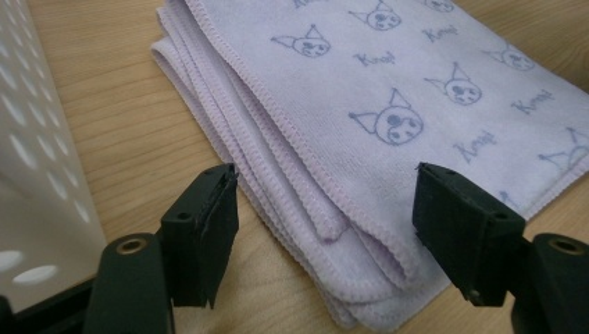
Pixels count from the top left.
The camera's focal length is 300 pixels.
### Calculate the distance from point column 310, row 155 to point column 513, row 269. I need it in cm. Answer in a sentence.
The actual distance between point column 310, row 155 and point column 513, row 269 is close to 7.0 centimeters.

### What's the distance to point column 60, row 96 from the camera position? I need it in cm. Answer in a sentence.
In this image, the depth of point column 60, row 96 is roughly 14.8 centimeters.

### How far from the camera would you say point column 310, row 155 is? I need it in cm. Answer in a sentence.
Seen from the camera, point column 310, row 155 lies at a depth of 11.5 centimeters.

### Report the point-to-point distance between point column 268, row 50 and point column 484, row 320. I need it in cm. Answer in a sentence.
The segment joining point column 268, row 50 and point column 484, row 320 has a length of 14.2 centimeters.

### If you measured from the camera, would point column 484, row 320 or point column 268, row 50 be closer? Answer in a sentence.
Of point column 484, row 320 and point column 268, row 50, the shallower in depth is point column 484, row 320.

